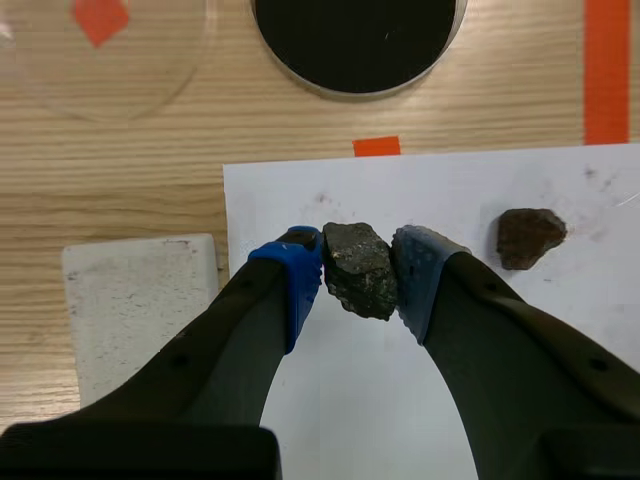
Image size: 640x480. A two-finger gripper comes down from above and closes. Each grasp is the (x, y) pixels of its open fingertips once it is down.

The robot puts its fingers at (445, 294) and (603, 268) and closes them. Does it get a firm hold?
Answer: No

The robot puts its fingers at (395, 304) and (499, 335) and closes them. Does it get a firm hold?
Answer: No

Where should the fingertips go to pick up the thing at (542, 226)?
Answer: [[514, 292], [528, 183]]

